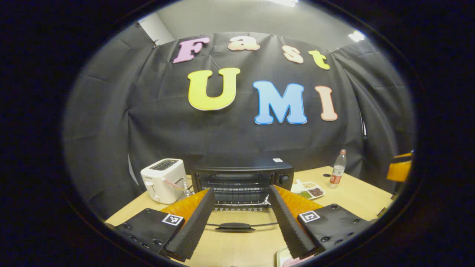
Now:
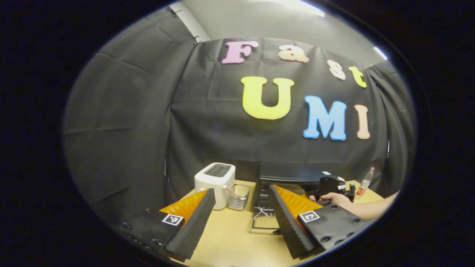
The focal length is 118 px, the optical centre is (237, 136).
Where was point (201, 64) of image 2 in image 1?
[154, 67]
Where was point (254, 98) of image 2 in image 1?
[199, 91]
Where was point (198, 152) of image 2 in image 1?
[155, 150]
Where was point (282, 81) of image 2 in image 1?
[228, 70]
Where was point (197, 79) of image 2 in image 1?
[150, 81]
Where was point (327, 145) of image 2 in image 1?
[285, 131]
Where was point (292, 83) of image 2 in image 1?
[238, 71]
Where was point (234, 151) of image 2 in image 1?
[185, 146]
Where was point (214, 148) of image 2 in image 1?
[167, 146]
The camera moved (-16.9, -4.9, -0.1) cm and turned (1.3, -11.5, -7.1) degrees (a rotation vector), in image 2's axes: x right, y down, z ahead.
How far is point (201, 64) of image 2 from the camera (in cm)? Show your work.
In image 1: (154, 67)
Lens distortion: too large to triangulate
Estimated depth ≈ 79.4 cm
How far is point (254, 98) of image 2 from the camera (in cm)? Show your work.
In image 1: (199, 91)
Lens distortion: too large to triangulate
Estimated depth ≈ 71.8 cm
